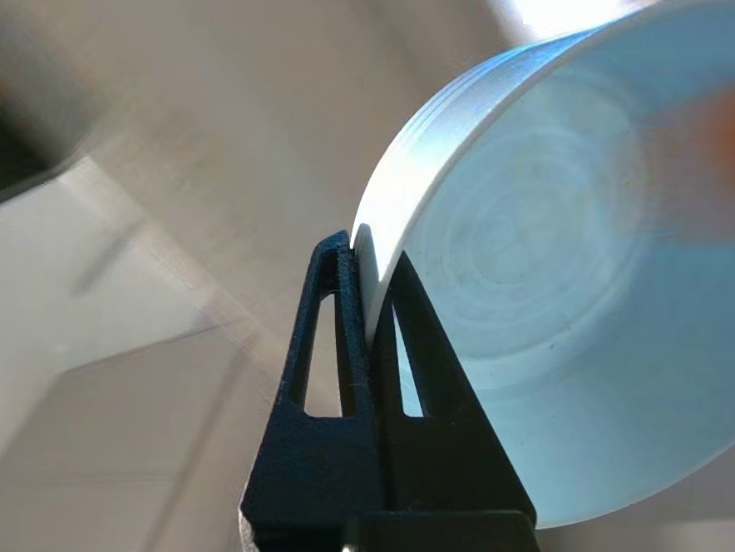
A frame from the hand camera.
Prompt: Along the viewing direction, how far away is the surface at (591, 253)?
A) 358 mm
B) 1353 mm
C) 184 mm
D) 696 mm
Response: C

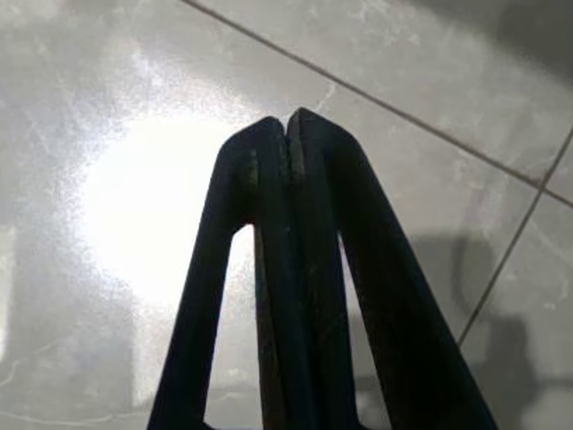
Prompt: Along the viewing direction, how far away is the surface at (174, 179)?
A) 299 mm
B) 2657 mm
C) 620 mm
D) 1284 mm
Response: C

